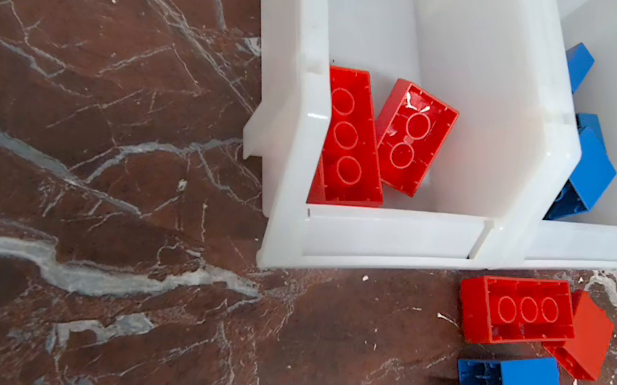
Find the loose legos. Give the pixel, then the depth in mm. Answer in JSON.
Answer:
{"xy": [515, 308], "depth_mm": 234}

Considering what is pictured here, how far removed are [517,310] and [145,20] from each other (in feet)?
0.75

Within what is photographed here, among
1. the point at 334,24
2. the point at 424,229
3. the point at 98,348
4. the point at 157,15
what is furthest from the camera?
the point at 334,24

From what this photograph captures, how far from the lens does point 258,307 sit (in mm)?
205

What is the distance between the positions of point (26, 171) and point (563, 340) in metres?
0.27

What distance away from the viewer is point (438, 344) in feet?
0.78

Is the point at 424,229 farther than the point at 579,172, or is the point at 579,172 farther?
the point at 579,172

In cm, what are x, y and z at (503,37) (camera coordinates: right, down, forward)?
(9.3, -6.9, 21.5)

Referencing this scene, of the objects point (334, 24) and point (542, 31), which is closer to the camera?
point (542, 31)

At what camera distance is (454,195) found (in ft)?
0.78

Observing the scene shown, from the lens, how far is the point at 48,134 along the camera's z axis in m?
0.19

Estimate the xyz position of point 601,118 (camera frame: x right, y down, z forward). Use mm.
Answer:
(192, -45, 290)

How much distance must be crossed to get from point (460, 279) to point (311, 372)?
10.0 centimetres

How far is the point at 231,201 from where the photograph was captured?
0.21 m

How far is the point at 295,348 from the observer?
0.680ft

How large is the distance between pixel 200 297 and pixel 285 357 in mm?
46

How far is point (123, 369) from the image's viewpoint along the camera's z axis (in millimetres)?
180

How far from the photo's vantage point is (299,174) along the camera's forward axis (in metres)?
0.16
